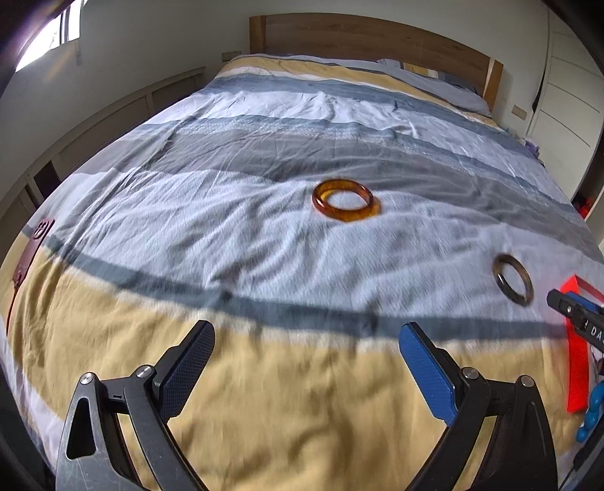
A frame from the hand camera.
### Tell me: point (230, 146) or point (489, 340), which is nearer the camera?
point (489, 340)

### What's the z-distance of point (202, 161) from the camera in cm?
approximately 32.6 centimeters

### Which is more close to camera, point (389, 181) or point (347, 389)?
point (347, 389)

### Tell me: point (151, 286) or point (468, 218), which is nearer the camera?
point (151, 286)

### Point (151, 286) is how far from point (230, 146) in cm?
approximately 27.8 centimeters

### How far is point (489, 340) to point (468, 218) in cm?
approximately 18.4 centimeters

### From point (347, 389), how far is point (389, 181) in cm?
approximately 27.5 centimeters

